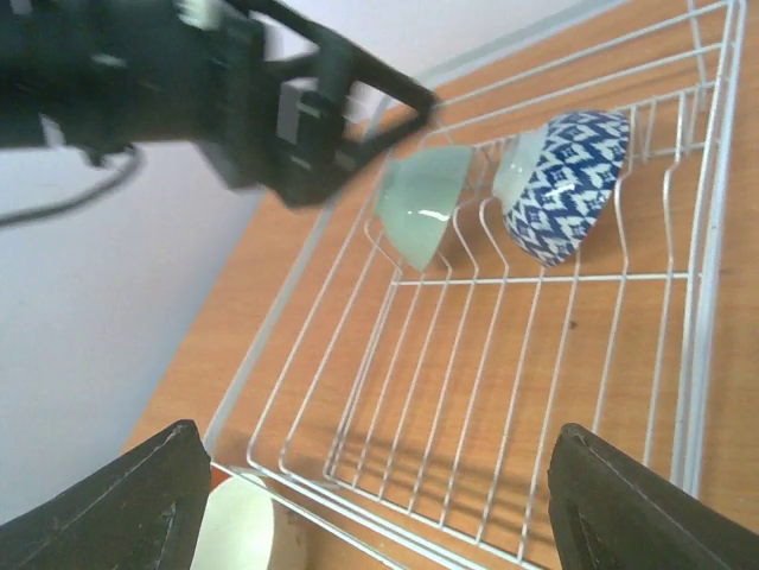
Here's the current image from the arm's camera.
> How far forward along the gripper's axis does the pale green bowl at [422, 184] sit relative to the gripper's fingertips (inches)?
12 in
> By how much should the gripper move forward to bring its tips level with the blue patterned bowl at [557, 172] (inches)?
9 in
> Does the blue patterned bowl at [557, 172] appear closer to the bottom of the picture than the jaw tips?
no
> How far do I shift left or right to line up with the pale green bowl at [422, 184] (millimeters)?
34 mm to the right
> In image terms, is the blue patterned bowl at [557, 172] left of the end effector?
no
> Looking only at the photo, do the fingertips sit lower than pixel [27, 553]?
no
